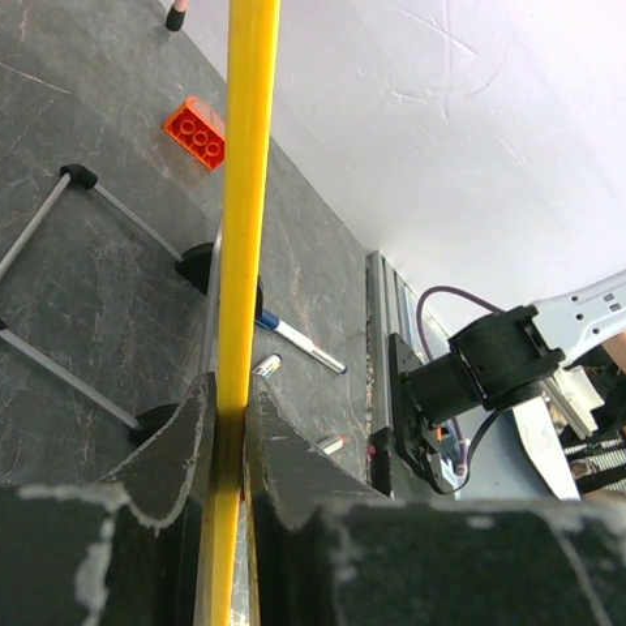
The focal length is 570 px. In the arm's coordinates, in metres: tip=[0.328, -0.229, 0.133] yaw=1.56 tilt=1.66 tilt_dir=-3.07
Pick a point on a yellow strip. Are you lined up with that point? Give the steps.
Yellow strip: pixel (252, 42)
Going straight down, the gripper lands at: (3, 540)
Gap right in the picture ≈ -0.060 m (measured parallel to the ground, though from here the point appears right of the landing spot)
Gap up in the picture ≈ -0.016 m (measured parallel to the ground, though from here the point appears above the landing spot)
Picture right, in the arm's axes = (cos(yaw), sin(yaw)) = (cos(1.56), sin(1.56)) = (0.011, 1.000)
Picture up, in the arm's axes = (-sin(yaw), cos(yaw)) = (-1.000, 0.011)
Move = gap right * picture right + gap up * picture up = -0.060 * (0.011, 1.000) + (-0.016) * (-1.000, 0.011) = (0.015, -0.060) m
Goal = tip + move = (0.328, -0.229) + (0.015, -0.060) = (0.343, -0.289) m
Distance to move = sqrt(0.015^2 + (-0.060)^2) = 0.062 m
Lined up (within 0.02 m)? 0.062 >= 0.02, so no
